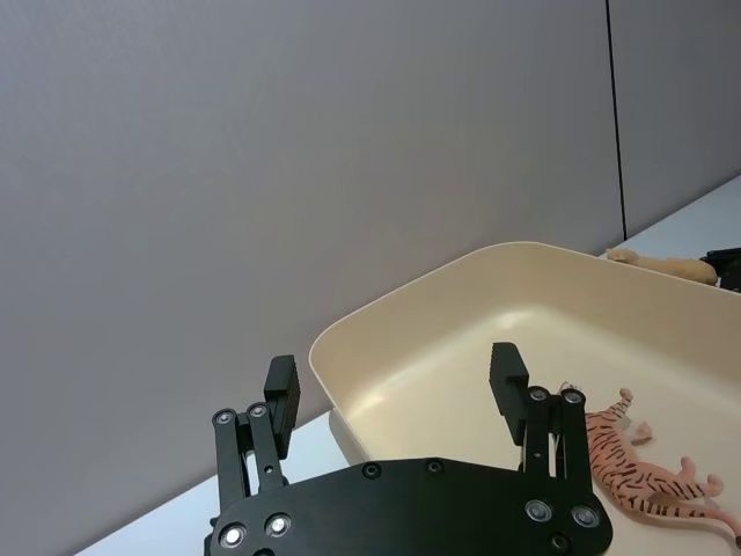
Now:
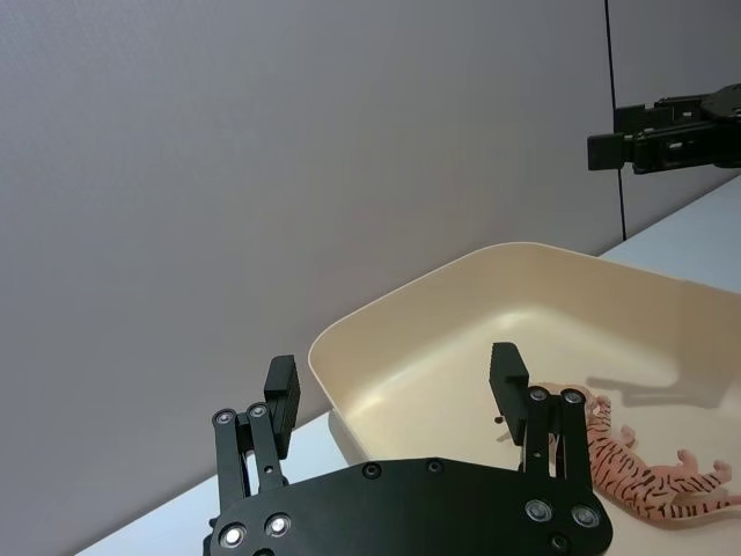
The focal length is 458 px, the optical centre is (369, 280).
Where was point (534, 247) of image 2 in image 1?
[535, 246]
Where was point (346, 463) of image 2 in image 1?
[347, 463]
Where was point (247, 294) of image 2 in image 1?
[247, 294]
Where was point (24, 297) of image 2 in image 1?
[24, 296]
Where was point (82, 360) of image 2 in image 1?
[83, 360]
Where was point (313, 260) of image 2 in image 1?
[313, 259]
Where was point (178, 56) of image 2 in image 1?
[178, 54]
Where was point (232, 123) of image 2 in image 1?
[232, 122]
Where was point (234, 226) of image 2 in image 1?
[234, 225]
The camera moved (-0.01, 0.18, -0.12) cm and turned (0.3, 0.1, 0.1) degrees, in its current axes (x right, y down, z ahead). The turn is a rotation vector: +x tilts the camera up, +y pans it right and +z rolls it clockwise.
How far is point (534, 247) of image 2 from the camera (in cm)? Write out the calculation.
In image 1: (535, 246)
Lens distortion: small
With the camera's turn undone = (535, 246) rotated by (-0.3, -0.1, -0.1) degrees = (534, 248)
Shift in y = 248 - 247 = 1 px, too small to triangulate
Estimated depth ≈ 42.4 cm
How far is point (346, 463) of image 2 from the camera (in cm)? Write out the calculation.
In image 1: (347, 463)
Lens distortion: small
With the camera's turn undone = (347, 463) rotated by (-0.3, -0.1, -0.1) degrees = (346, 466)
Shift in y = 466 - 463 = 3 px, too small to triangulate
Estimated depth ≈ 35.5 cm
